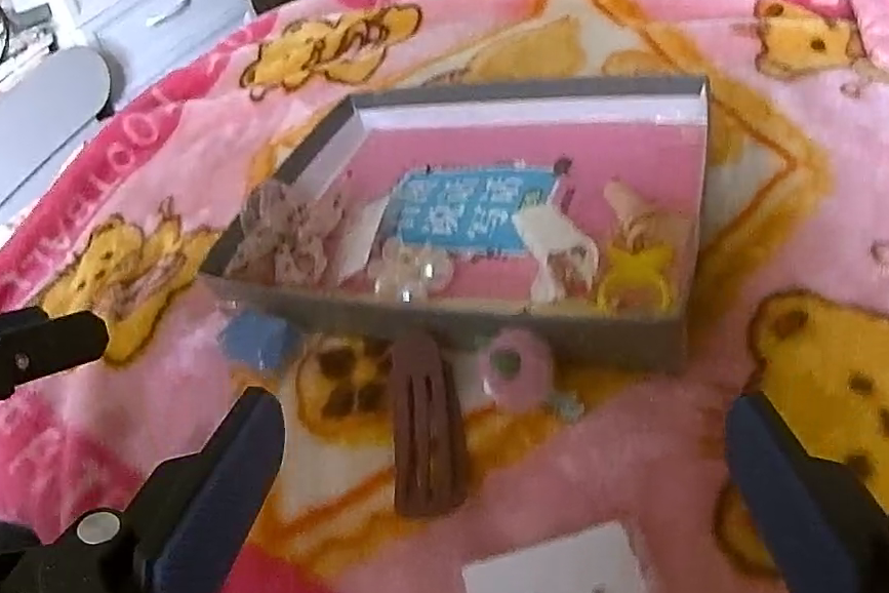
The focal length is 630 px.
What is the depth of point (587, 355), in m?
0.30
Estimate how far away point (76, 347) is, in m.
0.19
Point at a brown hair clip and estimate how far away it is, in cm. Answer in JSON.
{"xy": [433, 463], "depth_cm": 26.9}
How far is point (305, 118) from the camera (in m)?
0.60
